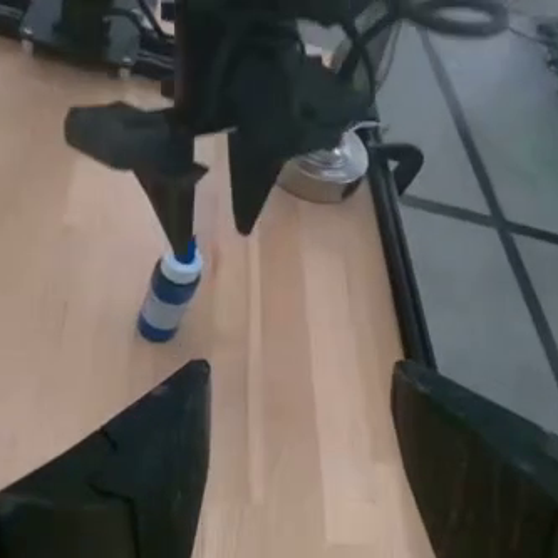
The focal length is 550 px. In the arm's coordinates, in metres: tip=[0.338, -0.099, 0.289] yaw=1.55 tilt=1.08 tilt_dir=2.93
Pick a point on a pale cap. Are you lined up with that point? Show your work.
Pale cap: at (181, 268)
Where the gripper would land if lowered vertically: below the picture
Error right in the picture ≈ 0.013 m
Error up in the picture ≈ 0.203 m
Picture right, in the arm's axes = (cos(yaw), sin(yaw)) = (cos(1.55), sin(1.55)) = (0.021, 1.000)
Picture up, in the arm's axes = (-sin(yaw), cos(yaw)) = (-1.000, 0.021)
Move = error right × picture right + error up × picture up = 0.013 × (0.021, 1.000) + 0.203 × (-1.000, 0.021) = (-0.203, 0.017) m
New position = tip + move = (0.338, -0.099) + (-0.203, 0.017) = (0.135, -0.082) m
Length of the move = √((-0.203)² + 0.017²) = 0.204 m
Lined up (within 0.02 m)? 0.204 ≥ 0.02, so no
